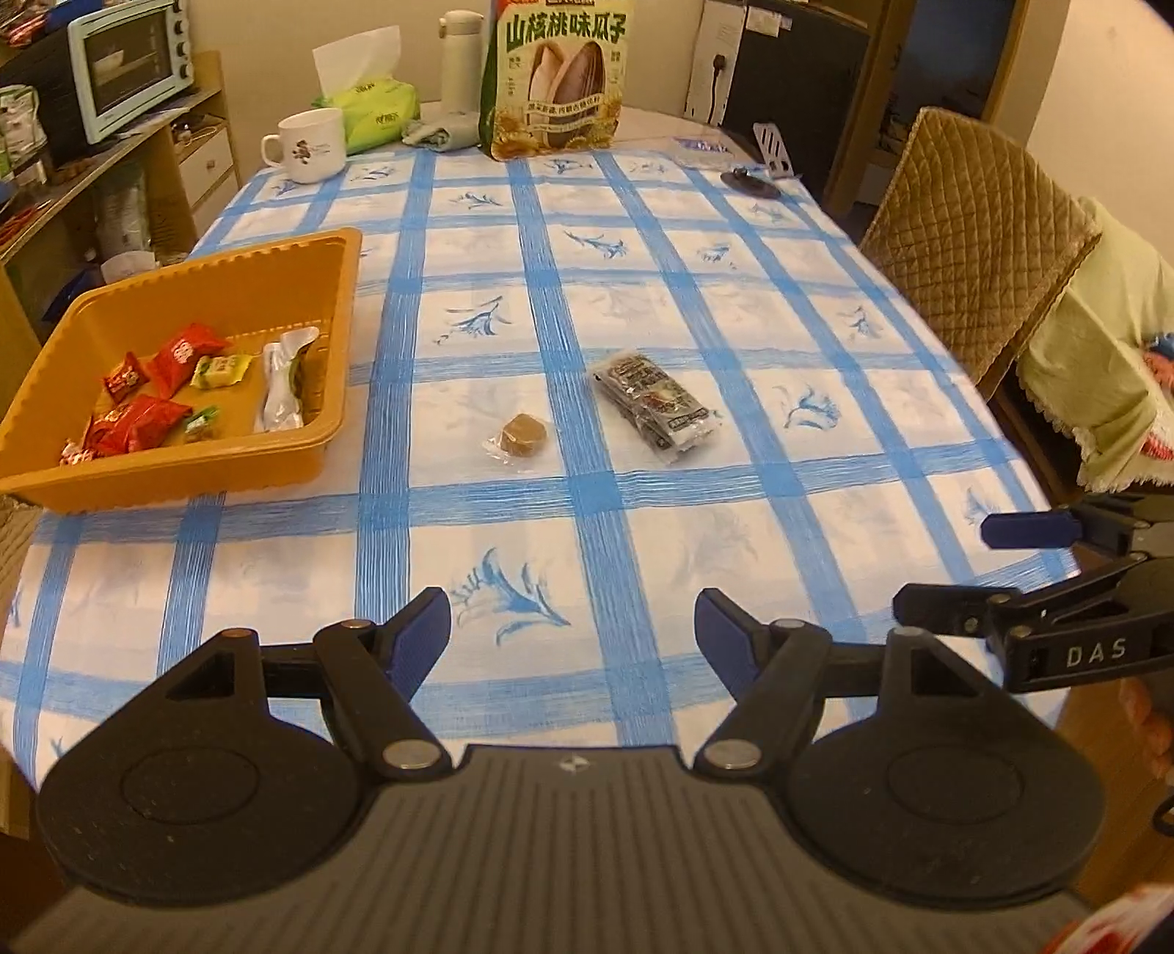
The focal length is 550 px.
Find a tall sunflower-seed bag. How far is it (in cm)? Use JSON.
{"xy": [560, 78], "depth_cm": 56.2}
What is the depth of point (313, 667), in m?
0.08
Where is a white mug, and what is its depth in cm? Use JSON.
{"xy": [309, 145], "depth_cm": 52.0}
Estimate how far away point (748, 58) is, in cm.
84.6
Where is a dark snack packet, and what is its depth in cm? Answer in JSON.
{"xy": [652, 405], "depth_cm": 33.0}
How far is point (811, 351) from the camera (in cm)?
42.3
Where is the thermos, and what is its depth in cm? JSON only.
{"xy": [461, 62], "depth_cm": 67.9}
